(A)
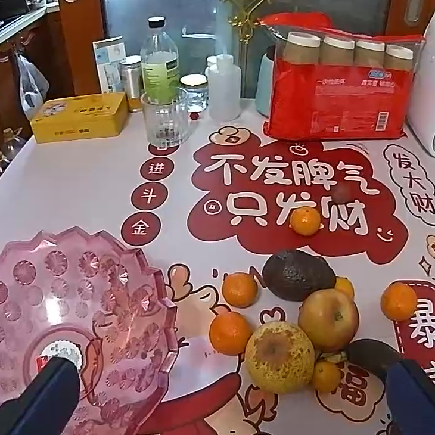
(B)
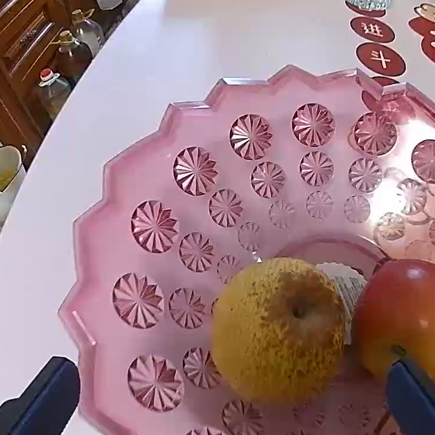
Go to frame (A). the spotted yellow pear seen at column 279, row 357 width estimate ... 0.068 m.
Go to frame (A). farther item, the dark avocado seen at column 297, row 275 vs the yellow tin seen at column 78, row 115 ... The yellow tin.
